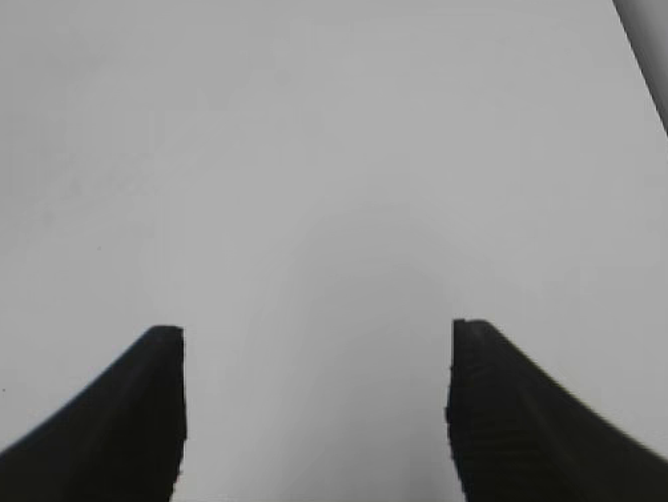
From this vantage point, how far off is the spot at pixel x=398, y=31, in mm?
~536 millimeters
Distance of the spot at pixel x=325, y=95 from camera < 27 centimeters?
no
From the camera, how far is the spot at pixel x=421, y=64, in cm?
~51.4 centimeters
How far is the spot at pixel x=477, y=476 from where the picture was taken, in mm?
~106 millimeters
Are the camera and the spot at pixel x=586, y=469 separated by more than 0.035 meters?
yes
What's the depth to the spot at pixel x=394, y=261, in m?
~0.409 meters
